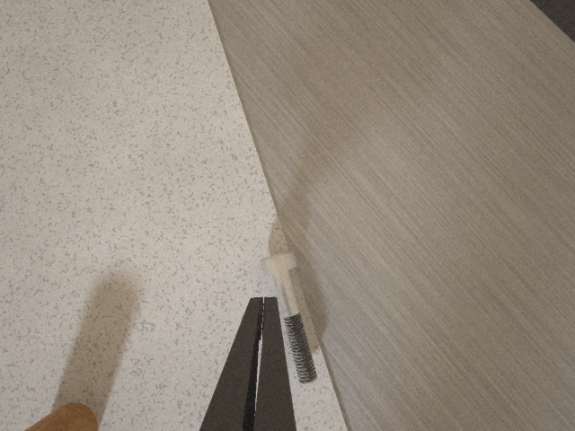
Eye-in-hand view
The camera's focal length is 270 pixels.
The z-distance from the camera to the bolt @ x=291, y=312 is 5.4 inches.
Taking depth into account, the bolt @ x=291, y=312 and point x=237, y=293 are 1.3 inches apart.
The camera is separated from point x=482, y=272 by 6.2 inches.
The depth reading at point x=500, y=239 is 6.3 inches.
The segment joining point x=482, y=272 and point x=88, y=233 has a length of 9.1 inches.
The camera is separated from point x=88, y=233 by 6.2 inches.
